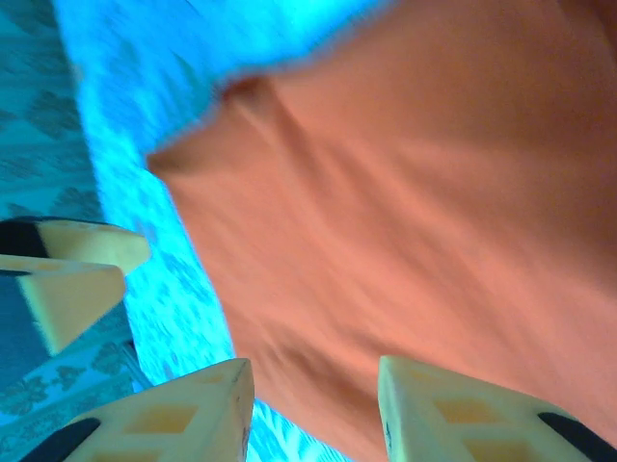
1. What's the depth to the orange t-shirt at pixel (415, 212)?
~13.9 centimetres
2. Give me the depth of point (60, 181).
~56.8 centimetres
3. camera to point (565, 346) distance pls
~12.3 centimetres
4. What's the depth to point (147, 383)?
~61.8 centimetres
5. Which is closer to the camera if you compare point (293, 44) and point (485, 195)?
point (485, 195)
6. What depth would a depth sensor at the camera report for point (542, 203)?
~11.7 centimetres
7. distance camera point (126, 79)
~35.2 centimetres
